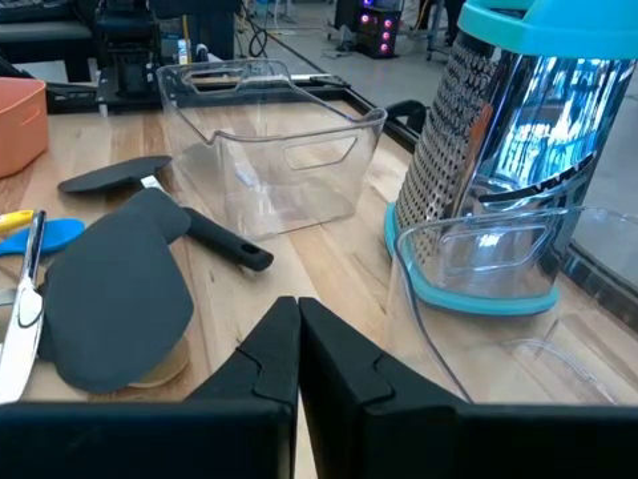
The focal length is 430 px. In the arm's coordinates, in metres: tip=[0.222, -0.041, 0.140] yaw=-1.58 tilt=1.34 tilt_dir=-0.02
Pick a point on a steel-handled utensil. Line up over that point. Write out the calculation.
Steel-handled utensil: at (21, 341)
Spot straight below the gripper: below the image
Offset right in the image ≈ -0.157 m
Offset up in the image ≈ 0.112 m
Image right, in the arm's axes = (cos(yaw), sin(yaw)) = (cos(-1.58), sin(-1.58)) = (-0.009, -1.000)
Image up, in the arm's axes = (-sin(yaw), cos(yaw)) = (1.000, -0.009)
Move = offset right × image right + offset up × image up = -0.157 × (-0.009, -1.000) + 0.112 × (1.000, -0.009) = (0.113, 0.156) m
New position = tip + move = (0.222, -0.041) + (0.113, 0.156) = (0.335, 0.115) m
Distance to move = √(0.113² + 0.156²) = 0.193 m
Lined up to begin with (within 0.02 m)? 0.193 ≥ 0.02, so no
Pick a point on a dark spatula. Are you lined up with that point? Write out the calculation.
Dark spatula: at (118, 306)
Spot straight below the gripper: below the image
Offset right in the image ≈ -0.096 m
Offset up in the image ≈ 0.127 m
Image right, in the arm's axes = (cos(yaw), sin(yaw)) = (cos(-1.58), sin(-1.58)) = (-0.009, -1.000)
Image up, in the arm's axes = (-sin(yaw), cos(yaw)) = (1.000, -0.009)
Move = offset right × image right + offset up × image up = -0.096 × (-0.009, -1.000) + 0.127 × (1.000, -0.009) = (0.128, 0.095) m
New position = tip + move = (0.222, -0.041) + (0.128, 0.095) = (0.350, 0.054) m
Distance to move = √(0.128² + 0.095²) = 0.159 m
Lined up (within 0.02 m)? 0.159 ≥ 0.02, so no
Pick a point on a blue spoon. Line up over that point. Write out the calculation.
Blue spoon: at (63, 230)
Spot straight below the gripper: below the image
Offset right in the image ≈ -0.182 m
Offset up in the image ≈ 0.248 m
Image right, in the arm's axes = (cos(yaw), sin(yaw)) = (cos(-1.58), sin(-1.58)) = (-0.009, -1.000)
Image up, in the arm's axes = (-sin(yaw), cos(yaw)) = (1.000, -0.009)
Move = offset right × image right + offset up × image up = -0.182 × (-0.009, -1.000) + 0.248 × (1.000, -0.009) = (0.250, 0.180) m
New position = tip + move = (0.222, -0.041) + (0.250, 0.180) = (0.472, 0.139) m
Distance to move = √(0.250² + 0.180²) = 0.308 m
Lined up to begin with (within 0.02 m)? 0.308 ≥ 0.02, so no
